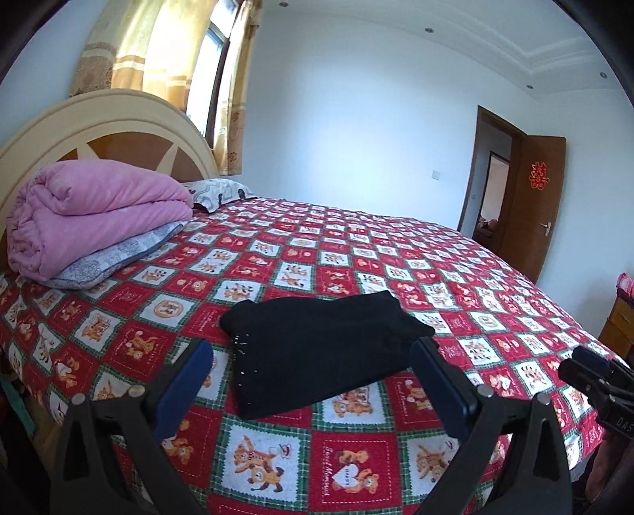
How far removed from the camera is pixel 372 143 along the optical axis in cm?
212.1

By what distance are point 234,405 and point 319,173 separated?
2306 mm

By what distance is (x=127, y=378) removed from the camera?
21.8 centimetres

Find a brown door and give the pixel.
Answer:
(535,206)

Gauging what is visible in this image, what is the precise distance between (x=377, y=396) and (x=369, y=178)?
233.2 cm

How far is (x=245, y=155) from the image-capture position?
2.16 meters

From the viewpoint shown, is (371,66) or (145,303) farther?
(371,66)

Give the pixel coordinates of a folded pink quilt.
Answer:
(95, 218)

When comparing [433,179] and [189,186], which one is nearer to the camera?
[189,186]

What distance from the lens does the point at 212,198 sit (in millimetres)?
975

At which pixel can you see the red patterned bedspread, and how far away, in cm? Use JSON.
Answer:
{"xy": [357, 258], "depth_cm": 69.6}

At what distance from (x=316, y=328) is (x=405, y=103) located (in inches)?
101.85

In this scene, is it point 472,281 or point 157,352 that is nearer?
point 157,352

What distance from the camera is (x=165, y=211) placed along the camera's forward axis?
57.9 cm

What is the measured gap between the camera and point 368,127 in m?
2.05

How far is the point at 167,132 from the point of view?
0.93m

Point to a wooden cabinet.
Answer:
(620, 325)

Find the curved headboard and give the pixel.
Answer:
(99, 131)

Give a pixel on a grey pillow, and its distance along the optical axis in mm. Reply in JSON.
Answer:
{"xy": [119, 258], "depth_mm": 399}

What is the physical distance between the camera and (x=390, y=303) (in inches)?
15.21

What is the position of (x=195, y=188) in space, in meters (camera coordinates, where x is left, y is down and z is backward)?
(0.523, -0.373, -0.975)

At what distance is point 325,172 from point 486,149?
3557 mm

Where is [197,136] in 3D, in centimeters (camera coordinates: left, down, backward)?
(69.2, -82.2, -120.5)
